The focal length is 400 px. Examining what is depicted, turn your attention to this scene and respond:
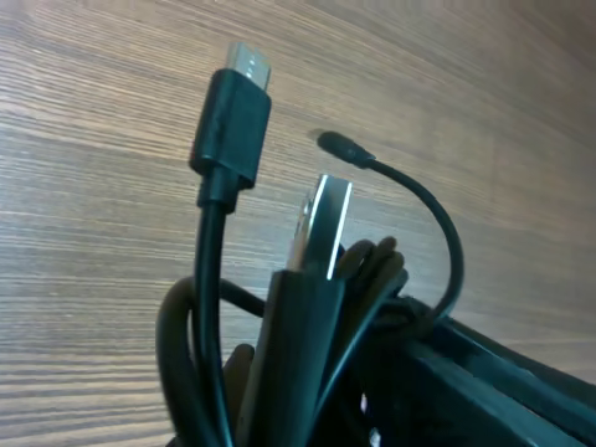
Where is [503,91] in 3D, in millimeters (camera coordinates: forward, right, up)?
(470, 233, 151)

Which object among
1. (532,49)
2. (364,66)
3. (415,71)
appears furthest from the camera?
(532,49)

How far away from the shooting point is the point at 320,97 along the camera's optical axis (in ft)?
1.087

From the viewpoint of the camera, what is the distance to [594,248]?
1.814 feet

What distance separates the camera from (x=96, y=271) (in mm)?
233

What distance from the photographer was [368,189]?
351 millimetres

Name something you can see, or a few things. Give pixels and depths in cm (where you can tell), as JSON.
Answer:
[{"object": "smaller dark plug", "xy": [231, 118], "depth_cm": 8.9}, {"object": "flat metal plug", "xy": [323, 224]}, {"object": "cables", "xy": [284, 360]}]

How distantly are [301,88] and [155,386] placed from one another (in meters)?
0.241

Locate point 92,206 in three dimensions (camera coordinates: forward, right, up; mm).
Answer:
(235, -124, 10)

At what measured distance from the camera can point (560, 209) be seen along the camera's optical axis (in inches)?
20.29

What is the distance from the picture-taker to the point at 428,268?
0.384 meters

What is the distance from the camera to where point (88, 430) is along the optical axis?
22.4cm

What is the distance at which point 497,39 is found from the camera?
0.470m

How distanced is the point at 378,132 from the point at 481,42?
199 mm

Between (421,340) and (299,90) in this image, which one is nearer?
(421,340)

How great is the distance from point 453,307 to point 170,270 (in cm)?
27.5

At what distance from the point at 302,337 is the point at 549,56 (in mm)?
602
